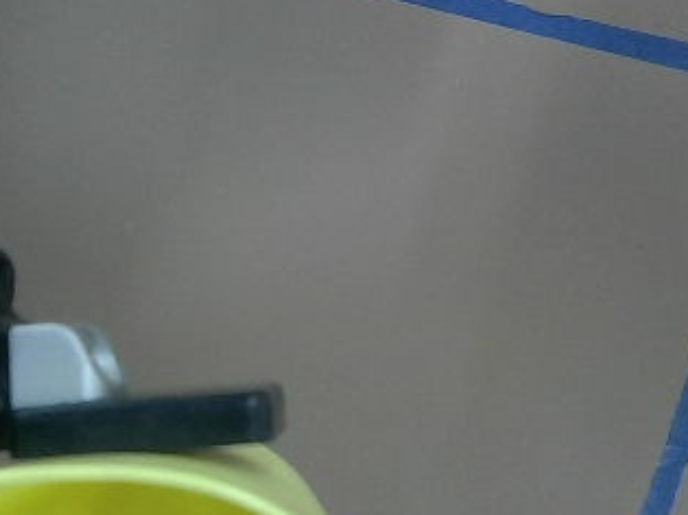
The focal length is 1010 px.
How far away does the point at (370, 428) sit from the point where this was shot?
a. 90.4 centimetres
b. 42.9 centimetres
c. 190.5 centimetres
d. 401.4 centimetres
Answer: b
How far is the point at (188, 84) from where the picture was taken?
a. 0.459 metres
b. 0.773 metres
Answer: a
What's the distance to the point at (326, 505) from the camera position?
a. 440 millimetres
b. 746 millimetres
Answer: a
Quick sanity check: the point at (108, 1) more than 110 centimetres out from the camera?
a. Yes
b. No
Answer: b
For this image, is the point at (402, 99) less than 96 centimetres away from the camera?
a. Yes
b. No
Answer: a
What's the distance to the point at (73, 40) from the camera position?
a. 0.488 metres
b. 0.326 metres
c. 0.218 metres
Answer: a
